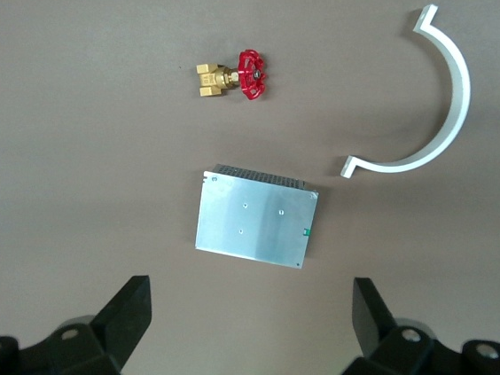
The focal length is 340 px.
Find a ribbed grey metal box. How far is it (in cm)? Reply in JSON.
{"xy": [255, 214], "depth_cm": 39.3}
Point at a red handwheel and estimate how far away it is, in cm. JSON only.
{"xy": [251, 75], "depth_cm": 35.3}
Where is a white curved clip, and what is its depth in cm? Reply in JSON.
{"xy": [439, 38], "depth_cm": 34.5}
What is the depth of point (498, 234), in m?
0.42
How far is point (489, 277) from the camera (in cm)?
43.4
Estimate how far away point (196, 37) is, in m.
0.39
